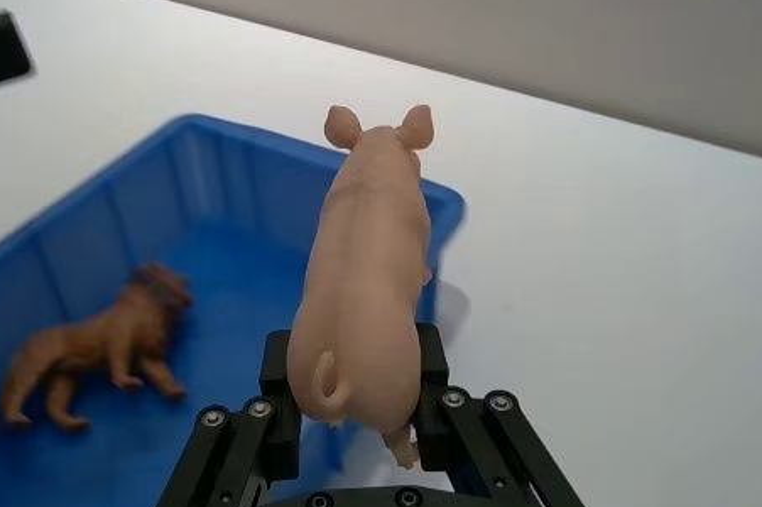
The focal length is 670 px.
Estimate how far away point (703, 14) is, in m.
0.426
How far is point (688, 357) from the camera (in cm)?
32.3
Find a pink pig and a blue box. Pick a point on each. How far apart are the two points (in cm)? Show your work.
Pink pig: at (353, 352), depth ≈ 14.6 cm
Blue box: at (213, 196), depth ≈ 39.9 cm
Gap in the image plane ≈ 8.1 cm
Depth gap = 39.9 - 14.6 = 25.3 cm
Total distance = √(gap in the image plane² + depth gap²) = √(8.1² + 25.3²) = 26.6 cm
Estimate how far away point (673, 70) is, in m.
0.456
